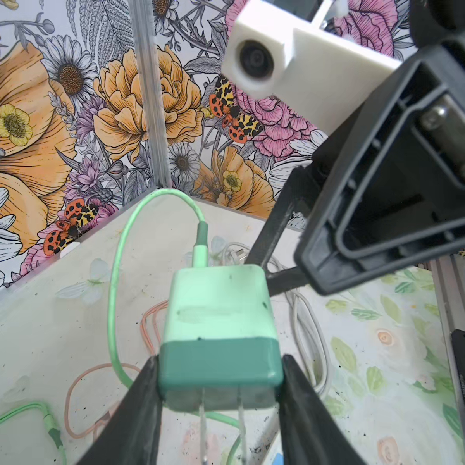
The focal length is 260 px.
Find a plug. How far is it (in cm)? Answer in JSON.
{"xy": [221, 359], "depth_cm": 8.3}
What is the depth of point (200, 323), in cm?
9.2
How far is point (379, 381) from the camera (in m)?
0.37
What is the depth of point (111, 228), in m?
0.64
